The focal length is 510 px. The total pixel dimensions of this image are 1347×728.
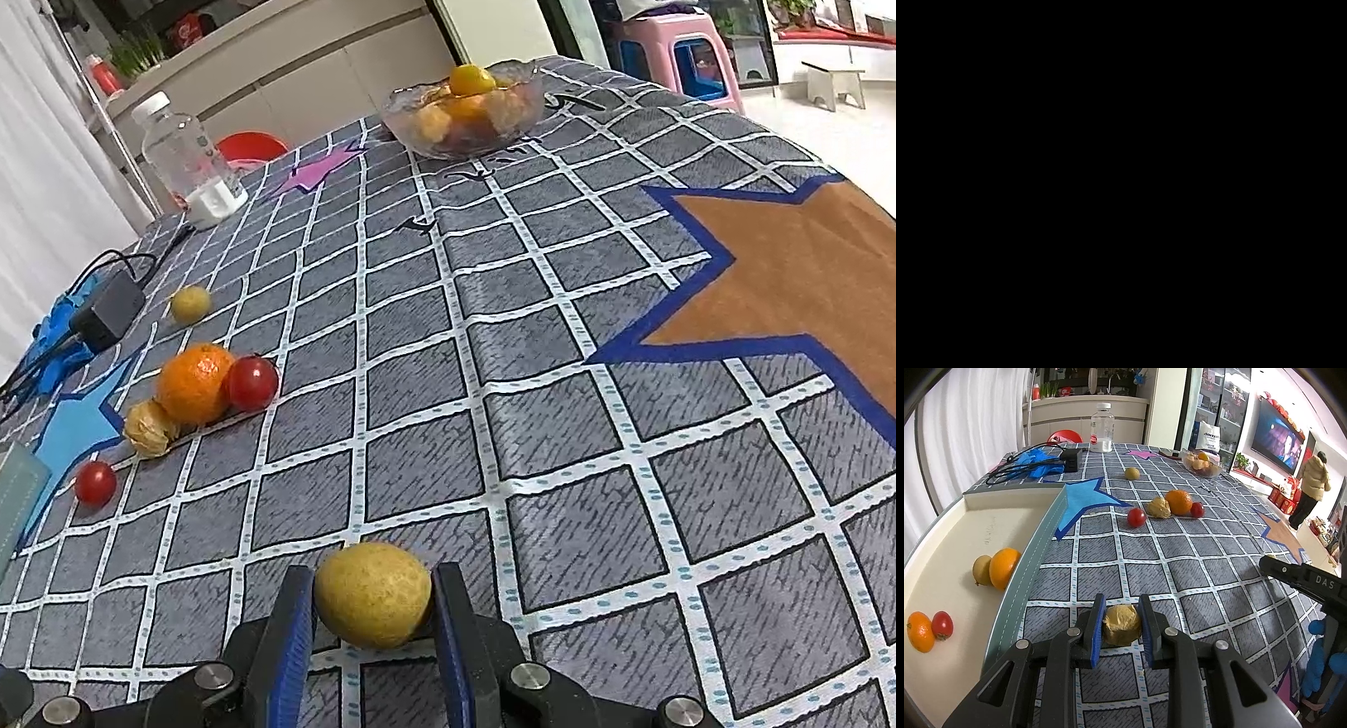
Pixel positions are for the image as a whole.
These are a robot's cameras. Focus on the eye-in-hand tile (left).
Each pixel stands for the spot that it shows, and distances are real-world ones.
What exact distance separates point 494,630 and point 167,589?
12.7 cm

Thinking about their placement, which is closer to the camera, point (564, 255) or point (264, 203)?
point (564, 255)

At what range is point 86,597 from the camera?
6.19 inches

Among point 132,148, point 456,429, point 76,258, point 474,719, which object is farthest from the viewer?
point 132,148

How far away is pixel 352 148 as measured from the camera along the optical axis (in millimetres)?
475

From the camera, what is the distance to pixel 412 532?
13.7 cm

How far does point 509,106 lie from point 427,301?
0.188 m

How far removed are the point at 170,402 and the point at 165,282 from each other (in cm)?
27.5

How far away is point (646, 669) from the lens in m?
0.091

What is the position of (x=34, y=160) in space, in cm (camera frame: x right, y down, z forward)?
(-111.2, -64.6, 101.1)

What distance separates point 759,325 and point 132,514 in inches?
10.20

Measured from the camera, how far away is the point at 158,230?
0.584 meters

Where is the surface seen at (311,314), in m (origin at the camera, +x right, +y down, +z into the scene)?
(-0.068, -0.026, 0.252)

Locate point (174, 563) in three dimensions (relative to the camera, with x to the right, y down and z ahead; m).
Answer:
(-0.099, 0.071, 0.156)

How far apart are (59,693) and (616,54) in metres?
1.870

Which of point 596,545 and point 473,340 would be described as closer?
point 596,545

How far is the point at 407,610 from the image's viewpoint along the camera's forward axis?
9.8cm

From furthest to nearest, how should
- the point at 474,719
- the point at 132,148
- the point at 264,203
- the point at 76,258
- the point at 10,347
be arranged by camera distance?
the point at 132,148 > the point at 76,258 > the point at 10,347 > the point at 264,203 > the point at 474,719

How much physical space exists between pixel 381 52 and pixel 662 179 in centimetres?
140.7

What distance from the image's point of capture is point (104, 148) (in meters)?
1.284

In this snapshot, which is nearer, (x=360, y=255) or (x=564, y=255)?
(x=564, y=255)

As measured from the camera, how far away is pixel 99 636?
140 mm

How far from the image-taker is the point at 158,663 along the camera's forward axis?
0.411ft
